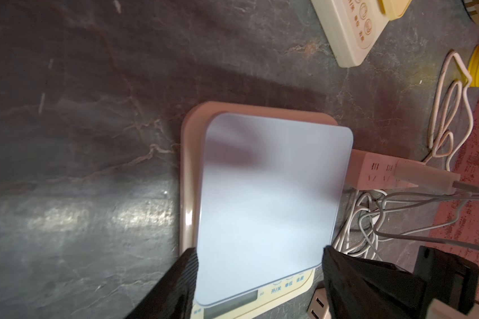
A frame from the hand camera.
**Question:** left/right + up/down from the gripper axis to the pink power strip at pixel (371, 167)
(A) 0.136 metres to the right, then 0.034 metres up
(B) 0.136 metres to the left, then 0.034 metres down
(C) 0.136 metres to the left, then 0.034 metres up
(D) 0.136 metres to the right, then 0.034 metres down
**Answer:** D

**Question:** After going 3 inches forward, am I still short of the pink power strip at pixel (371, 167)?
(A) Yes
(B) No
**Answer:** A

